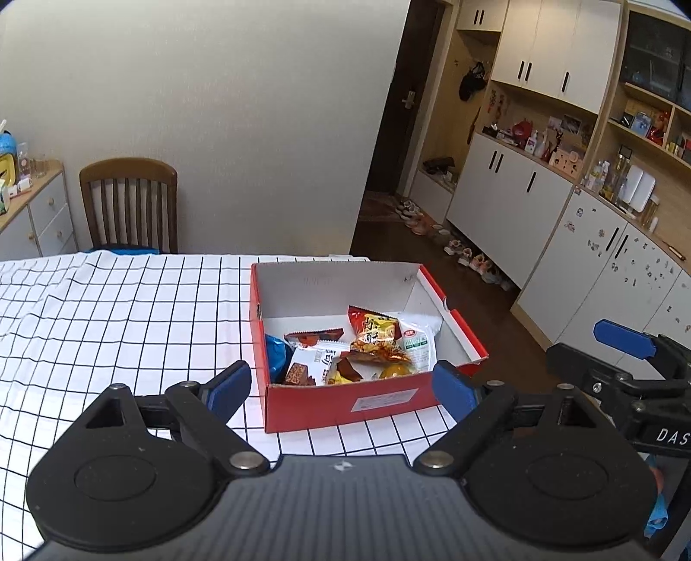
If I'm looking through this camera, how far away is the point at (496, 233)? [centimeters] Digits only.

209.7

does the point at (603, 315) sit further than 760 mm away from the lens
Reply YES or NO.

YES.

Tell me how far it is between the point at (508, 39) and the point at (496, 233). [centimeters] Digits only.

152.3

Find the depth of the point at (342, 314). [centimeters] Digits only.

55.3

